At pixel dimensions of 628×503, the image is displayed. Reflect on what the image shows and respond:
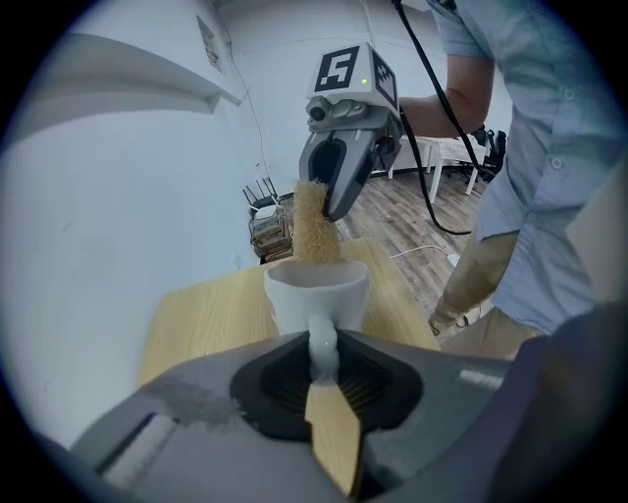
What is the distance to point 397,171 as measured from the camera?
1.808 metres

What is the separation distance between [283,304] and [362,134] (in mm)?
176

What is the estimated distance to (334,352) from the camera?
3.36 inches

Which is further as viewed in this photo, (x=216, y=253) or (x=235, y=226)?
(x=235, y=226)

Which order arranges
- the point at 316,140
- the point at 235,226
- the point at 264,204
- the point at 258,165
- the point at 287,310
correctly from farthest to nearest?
the point at 258,165 > the point at 264,204 > the point at 235,226 > the point at 316,140 > the point at 287,310

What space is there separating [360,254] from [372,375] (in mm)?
217

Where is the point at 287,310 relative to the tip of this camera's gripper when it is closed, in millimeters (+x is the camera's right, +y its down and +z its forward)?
(-30, -6, 6)

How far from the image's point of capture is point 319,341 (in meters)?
0.089

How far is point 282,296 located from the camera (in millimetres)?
117

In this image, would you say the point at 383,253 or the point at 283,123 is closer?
the point at 383,253

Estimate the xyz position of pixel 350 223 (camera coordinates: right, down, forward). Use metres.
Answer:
(0.321, -0.271, 1.300)

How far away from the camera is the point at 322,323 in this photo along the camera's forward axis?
0.104 meters

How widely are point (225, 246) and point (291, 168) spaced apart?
1.544m

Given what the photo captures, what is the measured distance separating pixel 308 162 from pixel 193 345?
358 mm

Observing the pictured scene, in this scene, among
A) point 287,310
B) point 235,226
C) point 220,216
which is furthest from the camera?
point 235,226

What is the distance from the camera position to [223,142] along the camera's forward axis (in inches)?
38.73

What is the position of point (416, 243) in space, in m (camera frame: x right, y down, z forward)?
(0.769, -0.078, 0.995)

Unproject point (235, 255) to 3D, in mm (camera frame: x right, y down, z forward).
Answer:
(-523, 16, 906)

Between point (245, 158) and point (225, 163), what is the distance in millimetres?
503

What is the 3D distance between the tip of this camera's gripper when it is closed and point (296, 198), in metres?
0.115

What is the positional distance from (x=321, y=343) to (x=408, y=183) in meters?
2.170

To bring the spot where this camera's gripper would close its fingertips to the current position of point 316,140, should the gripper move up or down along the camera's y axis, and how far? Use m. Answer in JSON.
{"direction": "up", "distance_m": 0.192}

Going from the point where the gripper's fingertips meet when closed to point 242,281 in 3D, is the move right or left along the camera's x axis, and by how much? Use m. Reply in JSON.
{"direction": "left", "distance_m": 0.158}

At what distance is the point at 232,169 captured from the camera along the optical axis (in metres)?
1.110

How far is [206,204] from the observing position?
27.22 inches

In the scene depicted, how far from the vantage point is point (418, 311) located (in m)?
0.173

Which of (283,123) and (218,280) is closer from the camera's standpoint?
(218,280)
